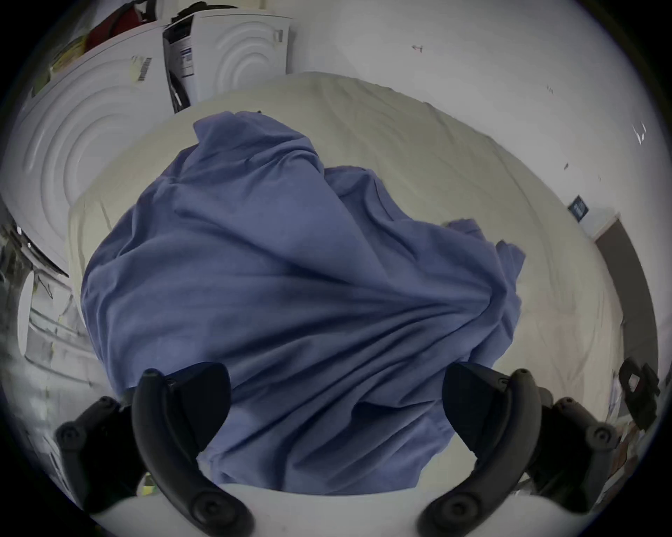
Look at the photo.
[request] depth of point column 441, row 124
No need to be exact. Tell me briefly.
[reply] The depth is 17 in.
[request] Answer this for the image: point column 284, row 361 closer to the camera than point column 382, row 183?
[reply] yes
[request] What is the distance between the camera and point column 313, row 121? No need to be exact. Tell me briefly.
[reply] Somewhere near 11 in.
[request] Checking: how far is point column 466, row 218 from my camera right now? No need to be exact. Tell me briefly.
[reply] That's 9 in.
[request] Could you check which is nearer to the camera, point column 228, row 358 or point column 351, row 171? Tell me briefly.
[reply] Pretty sure it's point column 228, row 358.
